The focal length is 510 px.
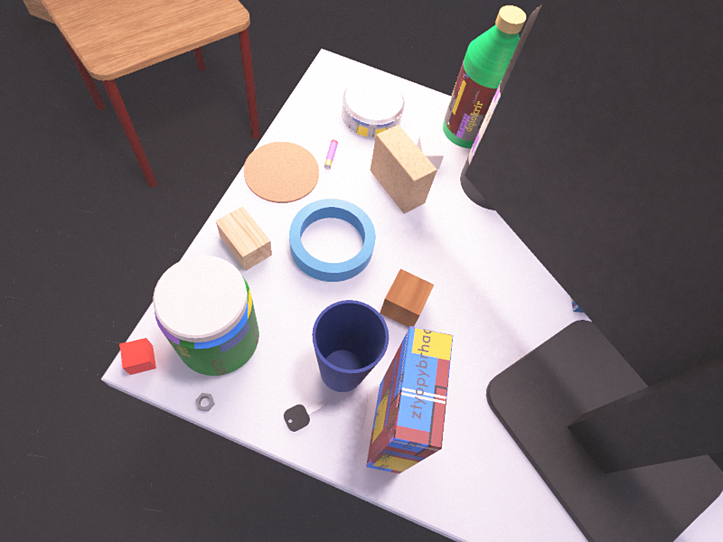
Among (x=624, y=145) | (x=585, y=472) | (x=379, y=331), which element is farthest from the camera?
(x=585, y=472)

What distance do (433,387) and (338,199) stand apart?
313 mm

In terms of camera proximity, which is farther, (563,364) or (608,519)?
(563,364)

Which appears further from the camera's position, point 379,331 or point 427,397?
point 379,331

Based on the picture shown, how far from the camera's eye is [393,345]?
1.851 feet

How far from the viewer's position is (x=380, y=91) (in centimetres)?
69.0

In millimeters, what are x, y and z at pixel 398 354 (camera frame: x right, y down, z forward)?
(31, 70, 428)

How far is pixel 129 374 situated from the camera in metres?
0.518

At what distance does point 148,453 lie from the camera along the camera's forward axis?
126.8 centimetres

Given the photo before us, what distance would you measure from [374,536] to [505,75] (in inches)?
43.73

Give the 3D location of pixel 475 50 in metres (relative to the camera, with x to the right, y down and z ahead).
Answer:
(0.134, -0.260, 0.597)

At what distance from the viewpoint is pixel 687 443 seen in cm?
39.5

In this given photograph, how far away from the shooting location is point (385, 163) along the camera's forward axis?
624mm

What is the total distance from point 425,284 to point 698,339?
257 mm

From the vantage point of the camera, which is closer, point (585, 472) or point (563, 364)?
point (585, 472)

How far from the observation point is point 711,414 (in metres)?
0.361

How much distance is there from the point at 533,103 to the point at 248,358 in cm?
36.1

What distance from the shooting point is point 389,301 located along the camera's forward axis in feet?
1.785

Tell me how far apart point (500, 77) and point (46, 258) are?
1.403 metres

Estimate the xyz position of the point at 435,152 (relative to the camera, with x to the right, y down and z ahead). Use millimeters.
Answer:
(96, -155, 661)

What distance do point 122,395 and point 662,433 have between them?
1273mm

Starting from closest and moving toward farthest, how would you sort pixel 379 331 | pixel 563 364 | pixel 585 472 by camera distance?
pixel 379 331 < pixel 585 472 < pixel 563 364

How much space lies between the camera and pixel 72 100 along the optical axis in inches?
68.78
